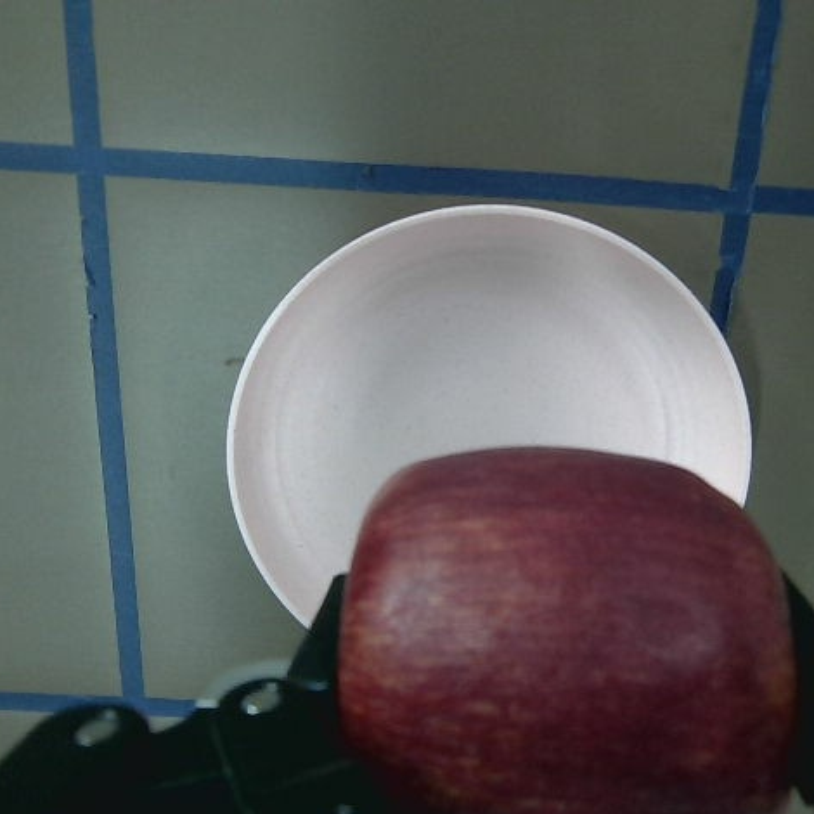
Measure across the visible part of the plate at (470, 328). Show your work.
True size ≈ 18.2 cm
Opposite edges: (228, 457), (710, 321)
Size in the image = √((710 - 228)² + (457 - 321)²) = 501 px
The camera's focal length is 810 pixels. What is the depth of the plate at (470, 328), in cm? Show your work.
Depth = focal length · true size / size in the image = 810 · 18.2 / 501 = 29.4 cm
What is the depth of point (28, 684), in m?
0.362
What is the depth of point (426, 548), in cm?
12.0
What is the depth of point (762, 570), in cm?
12.5
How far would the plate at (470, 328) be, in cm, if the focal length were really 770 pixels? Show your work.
Depth = focal length · true size / size in the image = 770 · 18.2 / 501 = 28.0 cm
